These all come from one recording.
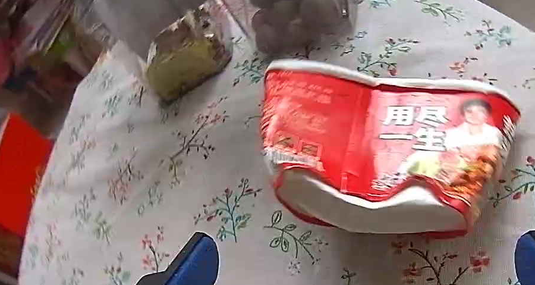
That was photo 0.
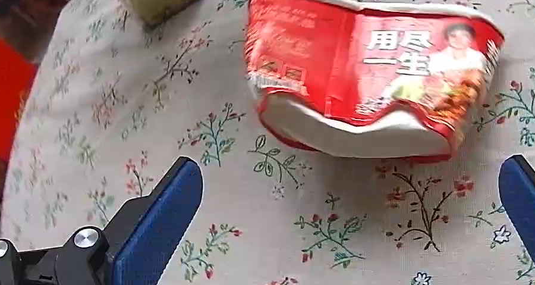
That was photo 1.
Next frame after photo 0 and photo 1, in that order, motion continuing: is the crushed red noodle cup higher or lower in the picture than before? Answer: Higher.
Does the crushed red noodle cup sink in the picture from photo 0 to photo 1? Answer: No.
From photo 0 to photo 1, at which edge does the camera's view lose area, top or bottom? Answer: Top.
